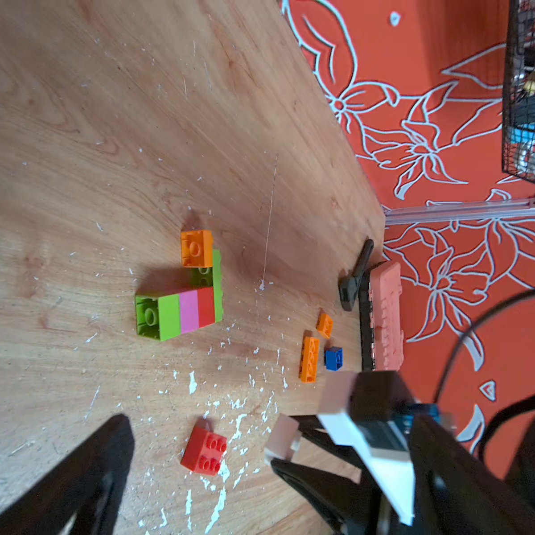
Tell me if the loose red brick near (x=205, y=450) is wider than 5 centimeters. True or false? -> False.
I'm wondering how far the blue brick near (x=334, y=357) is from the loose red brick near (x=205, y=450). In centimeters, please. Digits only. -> 30.3
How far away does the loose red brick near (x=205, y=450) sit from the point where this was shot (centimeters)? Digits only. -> 28.1
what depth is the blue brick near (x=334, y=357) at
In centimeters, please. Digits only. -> 52.9
